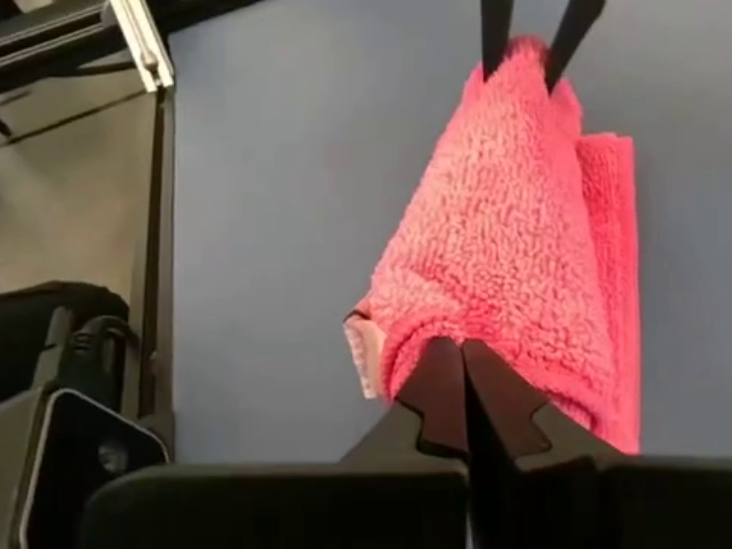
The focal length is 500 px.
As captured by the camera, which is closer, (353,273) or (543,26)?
(353,273)

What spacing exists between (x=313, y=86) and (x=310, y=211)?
137 mm

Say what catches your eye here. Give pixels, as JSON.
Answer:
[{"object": "roll", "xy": [500, 261]}]

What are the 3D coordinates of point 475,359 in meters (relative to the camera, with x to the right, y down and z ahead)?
(0.021, 0.016, 0.091)

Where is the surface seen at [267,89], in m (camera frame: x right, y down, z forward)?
(-0.076, -0.146, 0.395)

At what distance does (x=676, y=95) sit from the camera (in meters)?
0.273

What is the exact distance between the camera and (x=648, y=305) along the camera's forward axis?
0.194 m

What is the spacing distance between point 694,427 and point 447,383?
0.430 feet

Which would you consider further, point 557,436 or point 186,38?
point 186,38

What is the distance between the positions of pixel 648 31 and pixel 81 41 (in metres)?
0.453

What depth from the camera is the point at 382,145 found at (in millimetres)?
306

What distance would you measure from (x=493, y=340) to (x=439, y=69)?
27.2 centimetres

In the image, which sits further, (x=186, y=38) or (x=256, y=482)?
(x=186, y=38)

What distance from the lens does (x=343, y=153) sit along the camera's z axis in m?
0.314

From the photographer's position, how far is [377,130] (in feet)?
1.043

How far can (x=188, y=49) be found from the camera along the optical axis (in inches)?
18.75

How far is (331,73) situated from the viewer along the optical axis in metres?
0.381

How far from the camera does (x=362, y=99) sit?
0.346 metres
